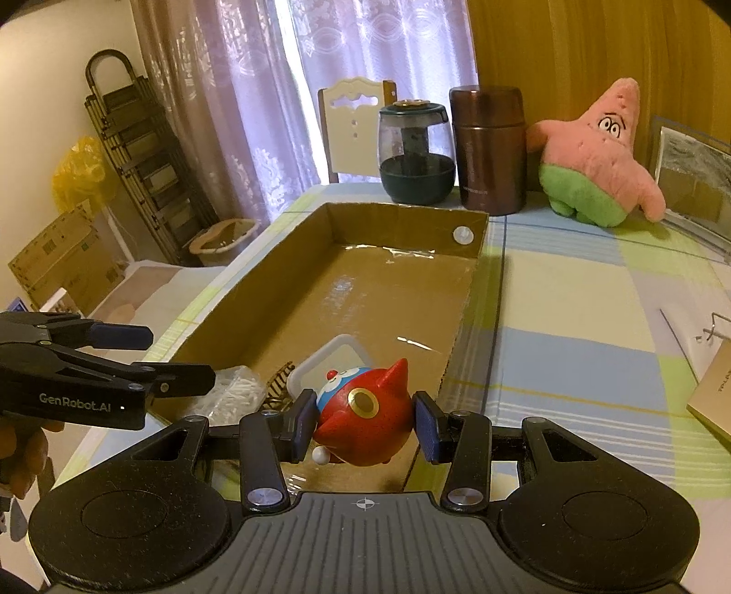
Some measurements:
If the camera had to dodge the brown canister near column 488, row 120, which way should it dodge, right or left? left
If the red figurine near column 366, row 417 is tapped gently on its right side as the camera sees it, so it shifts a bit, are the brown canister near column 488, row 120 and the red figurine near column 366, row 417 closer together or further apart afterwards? further apart
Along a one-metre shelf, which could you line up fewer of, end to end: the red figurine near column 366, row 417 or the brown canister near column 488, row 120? the brown canister
